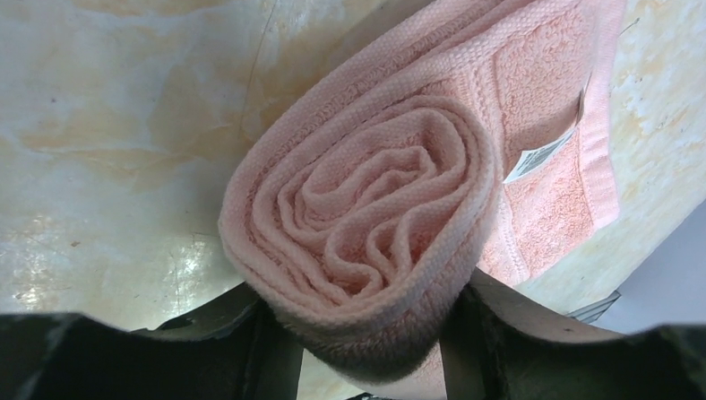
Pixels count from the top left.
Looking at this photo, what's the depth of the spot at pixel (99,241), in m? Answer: about 0.106 m
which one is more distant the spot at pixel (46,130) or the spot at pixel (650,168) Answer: the spot at pixel (650,168)
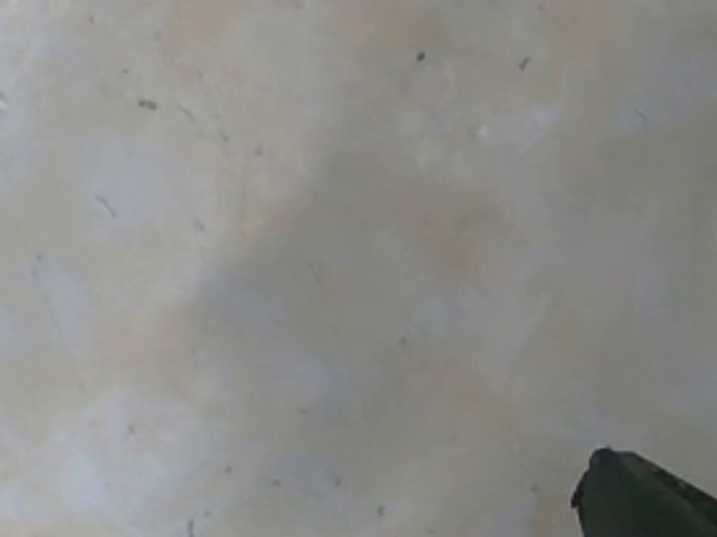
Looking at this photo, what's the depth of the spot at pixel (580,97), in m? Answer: about 0.183 m
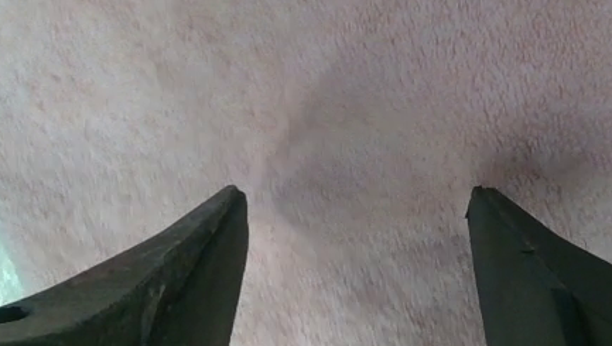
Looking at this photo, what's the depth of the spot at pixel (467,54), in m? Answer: about 0.150 m
